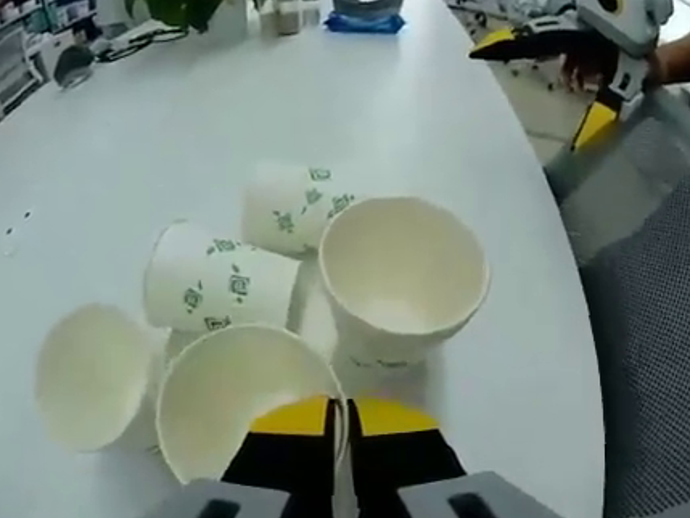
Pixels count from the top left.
[request] Taking depth into account, what's the distance between the spot at pixel column 295, row 378 and the spot at pixel column 536, row 436?
Options: 167 millimeters | 359 millimeters
[reply] 167 millimeters
[request] Quick one: depth of the spot at pixel column 98, row 250?
Options: 264 millimeters | 76 millimeters | 116 millimeters | 175 millimeters
[reply] 264 millimeters
[request] Is the spot at pixel column 272, row 41 at less than 1000 millimeters from the camera?
Options: No | Yes
[reply] Yes
[request] Pick the farther one: the spot at pixel column 282, row 357 or the spot at pixel column 536, row 436.
Options: the spot at pixel column 536, row 436 | the spot at pixel column 282, row 357
[reply] the spot at pixel column 536, row 436
[request] Estimate the true distance between the spot at pixel column 282, row 357 and the spot at pixel column 388, row 29.
Options: 749 millimeters | 484 millimeters | 1159 millimeters
[reply] 749 millimeters
[request] what depth is the spot at pixel column 295, row 378 at
Options: 246 millimeters | 130 millimeters
[reply] 130 millimeters
[request] Let me know the depth of the spot at pixel column 161, row 187.
Options: 625 millimeters | 159 millimeters | 315 millimeters
[reply] 315 millimeters
